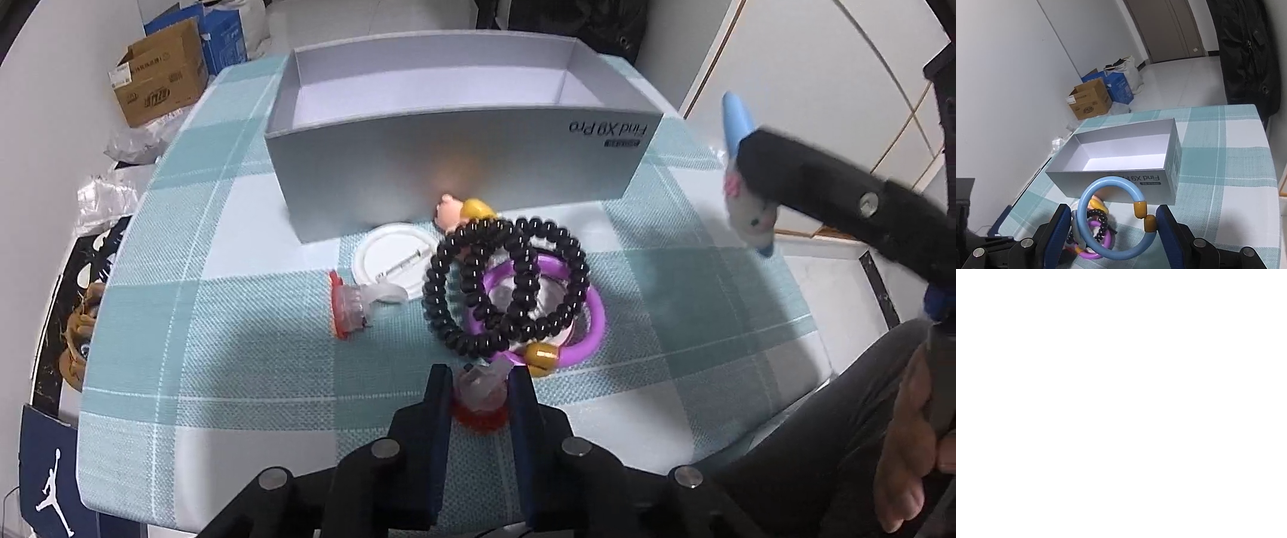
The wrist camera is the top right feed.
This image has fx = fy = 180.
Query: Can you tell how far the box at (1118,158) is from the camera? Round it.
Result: 31 centimetres
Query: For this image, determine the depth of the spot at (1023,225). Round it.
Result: 25 centimetres
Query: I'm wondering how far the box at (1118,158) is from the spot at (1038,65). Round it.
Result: 115 centimetres
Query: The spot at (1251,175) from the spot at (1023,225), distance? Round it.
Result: 37 centimetres
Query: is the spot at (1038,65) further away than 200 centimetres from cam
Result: no
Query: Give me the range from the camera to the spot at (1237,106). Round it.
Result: 30 centimetres
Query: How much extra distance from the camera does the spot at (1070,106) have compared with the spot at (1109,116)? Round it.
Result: 80 centimetres
